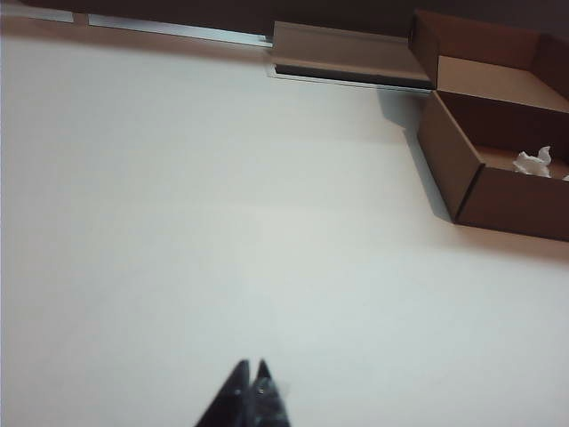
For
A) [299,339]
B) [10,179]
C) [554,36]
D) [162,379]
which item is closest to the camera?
[162,379]

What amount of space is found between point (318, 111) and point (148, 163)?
251 mm

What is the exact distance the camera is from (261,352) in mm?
238

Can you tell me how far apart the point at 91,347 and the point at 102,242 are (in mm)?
88

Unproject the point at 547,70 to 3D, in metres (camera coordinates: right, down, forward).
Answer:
(0.377, -0.213, 0.598)

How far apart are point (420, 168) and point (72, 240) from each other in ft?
1.15

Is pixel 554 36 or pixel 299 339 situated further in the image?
pixel 554 36

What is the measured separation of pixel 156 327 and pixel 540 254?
0.32 metres

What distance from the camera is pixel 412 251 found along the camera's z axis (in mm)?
334

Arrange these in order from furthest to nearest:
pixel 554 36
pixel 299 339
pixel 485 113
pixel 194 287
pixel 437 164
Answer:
pixel 554 36 > pixel 485 113 > pixel 437 164 > pixel 194 287 > pixel 299 339

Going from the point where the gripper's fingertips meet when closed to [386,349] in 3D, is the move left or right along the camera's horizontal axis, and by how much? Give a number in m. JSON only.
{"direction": "right", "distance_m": 0.068}

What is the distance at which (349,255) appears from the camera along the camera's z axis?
31.8 centimetres

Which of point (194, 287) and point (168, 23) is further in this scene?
point (168, 23)

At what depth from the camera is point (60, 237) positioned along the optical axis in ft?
0.95

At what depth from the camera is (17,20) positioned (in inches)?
26.16

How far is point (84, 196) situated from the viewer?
0.33 meters

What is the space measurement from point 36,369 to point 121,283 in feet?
0.22

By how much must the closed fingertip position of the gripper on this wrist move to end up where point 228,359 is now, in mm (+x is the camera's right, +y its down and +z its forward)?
(-27, 45, 136)

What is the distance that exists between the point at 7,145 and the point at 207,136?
0.18 m

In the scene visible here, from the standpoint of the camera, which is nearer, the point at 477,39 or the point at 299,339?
the point at 299,339

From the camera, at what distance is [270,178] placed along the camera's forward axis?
391mm

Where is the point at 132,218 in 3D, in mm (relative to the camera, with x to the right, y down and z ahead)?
(-124, 3, 316)

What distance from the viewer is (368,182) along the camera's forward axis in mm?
412

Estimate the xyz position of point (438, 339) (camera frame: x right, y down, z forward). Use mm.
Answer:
(96, 82, 265)

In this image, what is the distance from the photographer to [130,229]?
1.006 feet

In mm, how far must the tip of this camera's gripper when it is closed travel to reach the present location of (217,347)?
151

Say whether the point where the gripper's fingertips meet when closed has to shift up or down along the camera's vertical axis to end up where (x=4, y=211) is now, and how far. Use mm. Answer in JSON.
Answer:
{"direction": "up", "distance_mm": 40}
